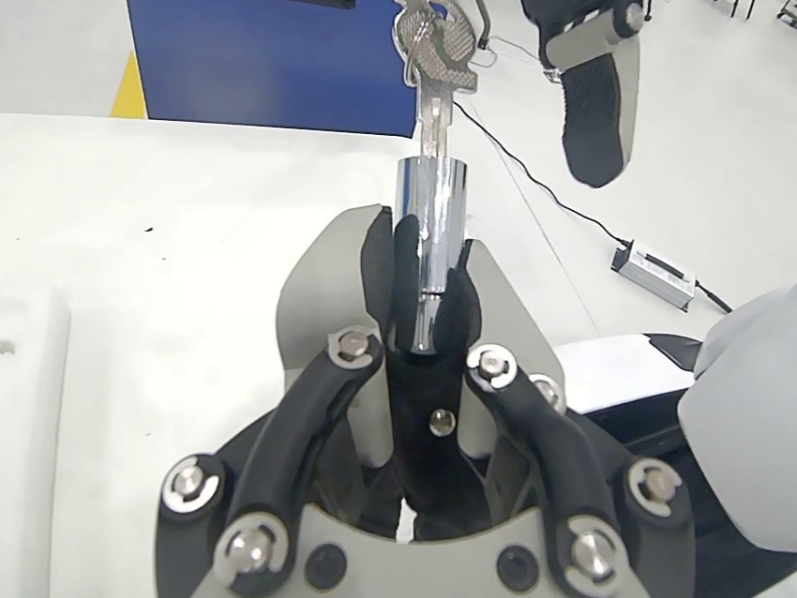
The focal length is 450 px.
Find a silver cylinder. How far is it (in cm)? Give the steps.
Location: (429, 190)
Edges: (427, 353), (431, 157)
Apparent span = √((431 − 427)² + (353 − 157)²) = 196 px
Real span ≈ 4.9 cm
Depth = focal length × real span ÷ apparent span = 450 × 4.9 ÷ 196 = 11.2 cm
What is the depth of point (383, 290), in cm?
10.4
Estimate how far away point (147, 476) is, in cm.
30.7
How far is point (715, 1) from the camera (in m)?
5.018
